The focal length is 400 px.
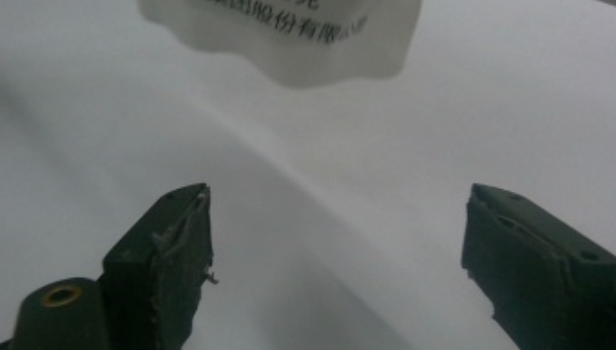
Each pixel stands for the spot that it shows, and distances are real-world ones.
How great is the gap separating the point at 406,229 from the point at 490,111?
104mm

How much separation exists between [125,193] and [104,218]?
0.046 ft

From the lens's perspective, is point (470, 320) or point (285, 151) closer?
point (470, 320)

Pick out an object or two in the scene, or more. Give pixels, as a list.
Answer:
- pouch (283, 24)

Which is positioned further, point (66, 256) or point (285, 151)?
point (285, 151)

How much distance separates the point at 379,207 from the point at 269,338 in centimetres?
7.0

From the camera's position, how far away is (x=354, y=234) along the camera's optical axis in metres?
0.15

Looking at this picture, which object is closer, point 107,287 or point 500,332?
point 107,287

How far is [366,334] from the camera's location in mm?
126

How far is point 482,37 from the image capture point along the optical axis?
0.931 feet

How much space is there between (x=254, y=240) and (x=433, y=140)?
0.11 m

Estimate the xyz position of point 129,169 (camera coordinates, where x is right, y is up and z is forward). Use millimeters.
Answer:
(-77, 2, 168)

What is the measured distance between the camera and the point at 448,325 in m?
0.13

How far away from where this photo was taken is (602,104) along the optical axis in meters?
0.23

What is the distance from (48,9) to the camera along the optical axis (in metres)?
0.26

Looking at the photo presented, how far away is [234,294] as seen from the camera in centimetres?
13.2

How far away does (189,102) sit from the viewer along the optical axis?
0.20 metres

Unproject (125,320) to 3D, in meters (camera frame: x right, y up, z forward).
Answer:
(-0.031, -0.025, 0.066)
